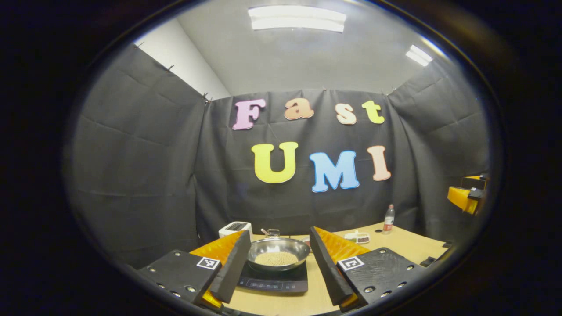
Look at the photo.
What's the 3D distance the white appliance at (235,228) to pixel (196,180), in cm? 63.4 centimeters
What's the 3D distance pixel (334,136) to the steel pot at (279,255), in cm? 100.2 centimeters
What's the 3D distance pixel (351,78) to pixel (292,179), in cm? 244.7 centimeters
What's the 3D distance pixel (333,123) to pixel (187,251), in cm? 165.5 centimeters
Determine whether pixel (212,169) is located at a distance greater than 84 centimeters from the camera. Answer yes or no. yes
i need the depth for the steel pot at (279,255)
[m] 0.541 meters
